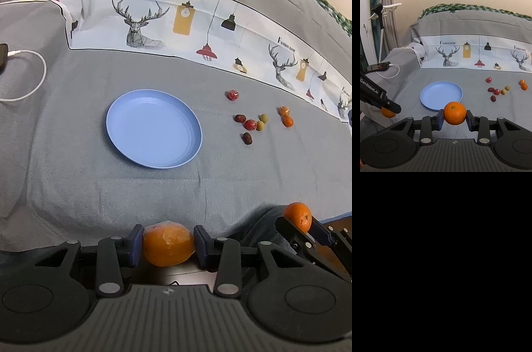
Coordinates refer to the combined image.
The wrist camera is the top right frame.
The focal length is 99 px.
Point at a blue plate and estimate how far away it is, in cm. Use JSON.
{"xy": [429, 92], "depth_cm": 48.5}
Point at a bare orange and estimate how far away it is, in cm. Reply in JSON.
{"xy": [455, 113], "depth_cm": 12.4}
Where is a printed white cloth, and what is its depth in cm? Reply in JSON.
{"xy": [482, 55], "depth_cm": 73.1}
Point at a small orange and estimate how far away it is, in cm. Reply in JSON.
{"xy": [524, 86], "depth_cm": 48.3}
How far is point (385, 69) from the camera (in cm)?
39.4
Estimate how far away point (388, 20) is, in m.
0.690
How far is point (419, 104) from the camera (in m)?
0.432
